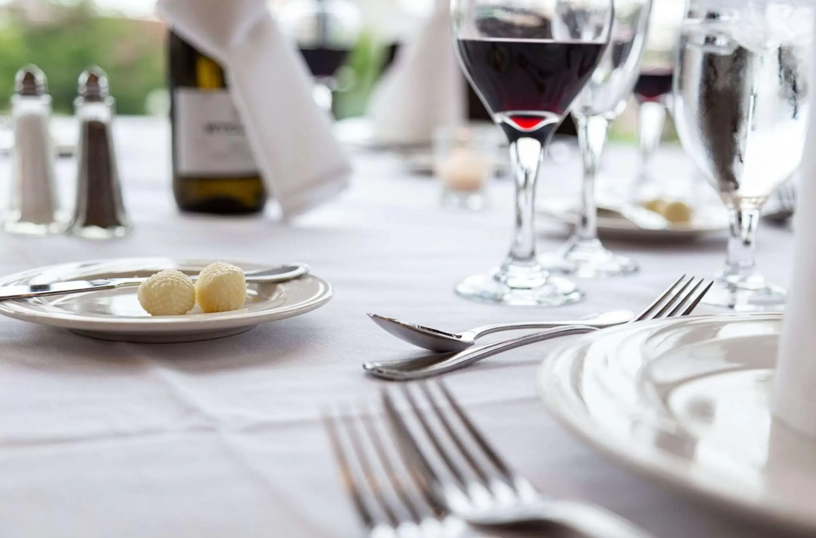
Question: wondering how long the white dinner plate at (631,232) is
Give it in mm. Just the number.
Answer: 137

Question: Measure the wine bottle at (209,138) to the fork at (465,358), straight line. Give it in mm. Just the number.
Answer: 423

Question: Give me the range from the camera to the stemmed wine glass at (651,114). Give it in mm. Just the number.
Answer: 1295

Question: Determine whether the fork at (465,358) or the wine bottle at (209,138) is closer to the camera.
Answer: fork

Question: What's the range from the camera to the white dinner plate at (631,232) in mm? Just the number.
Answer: 987

